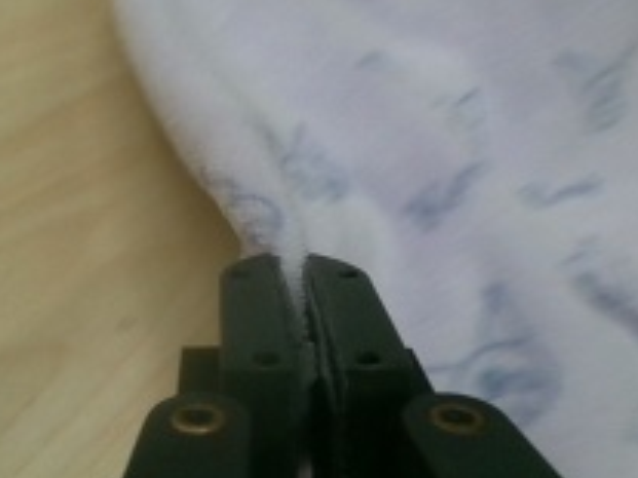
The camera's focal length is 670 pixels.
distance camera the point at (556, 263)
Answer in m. The camera is 0.163 metres from the point at (556, 263).
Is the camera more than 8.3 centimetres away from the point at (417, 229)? Yes.
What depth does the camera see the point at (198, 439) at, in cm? Maybe 6.5 centimetres.
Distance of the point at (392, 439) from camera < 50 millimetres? No.
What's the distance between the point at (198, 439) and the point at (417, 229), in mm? Around 95 millimetres, point to point.
